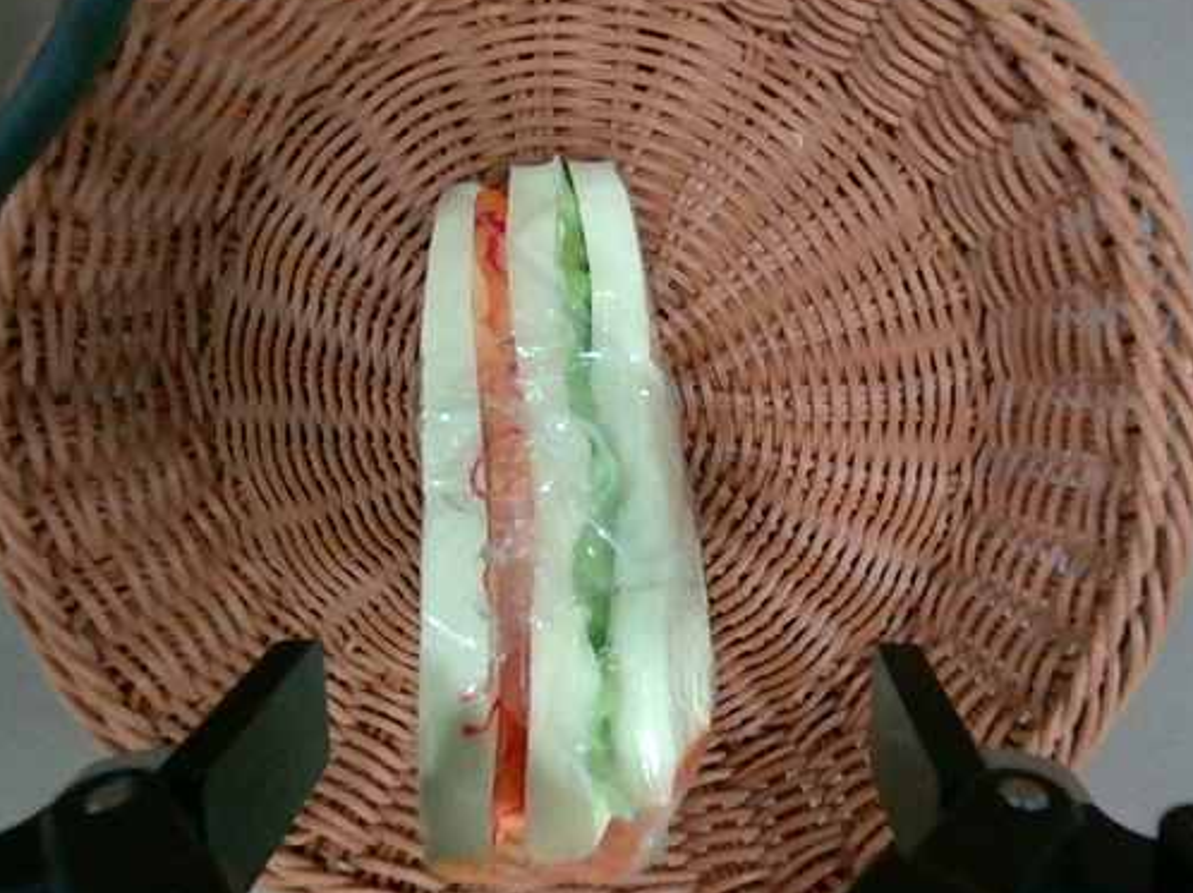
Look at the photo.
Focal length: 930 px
the sandwich tip-to-tip length	148mm
the sandwich width across	53mm
